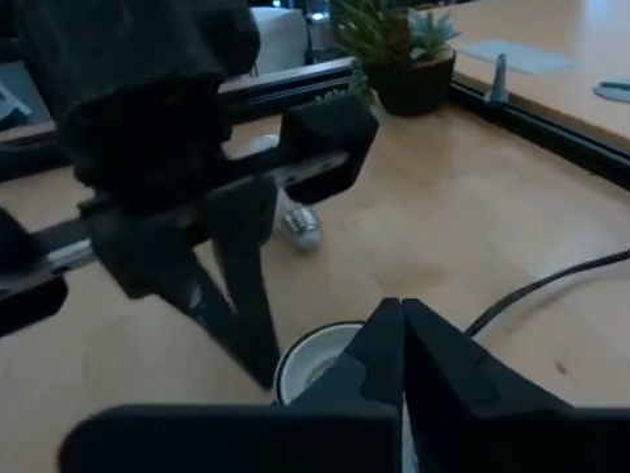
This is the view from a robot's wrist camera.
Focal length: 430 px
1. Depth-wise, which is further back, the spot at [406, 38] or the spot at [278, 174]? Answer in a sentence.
The spot at [406, 38] lies farther out.
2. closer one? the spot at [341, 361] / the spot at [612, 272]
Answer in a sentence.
The spot at [341, 361] sits closer.
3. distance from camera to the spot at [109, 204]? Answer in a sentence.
The depth is 16.8 cm.
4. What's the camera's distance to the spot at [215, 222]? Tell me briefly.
Estimated at 17.3 cm.
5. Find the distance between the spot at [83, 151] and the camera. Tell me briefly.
About 15.4 cm from the camera.
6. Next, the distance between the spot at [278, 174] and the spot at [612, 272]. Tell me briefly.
Close to 20.7 cm.
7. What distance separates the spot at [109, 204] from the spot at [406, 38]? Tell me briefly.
Just about 34.8 cm.
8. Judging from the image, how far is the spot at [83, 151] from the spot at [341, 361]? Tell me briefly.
About 12.8 cm, straight-line.
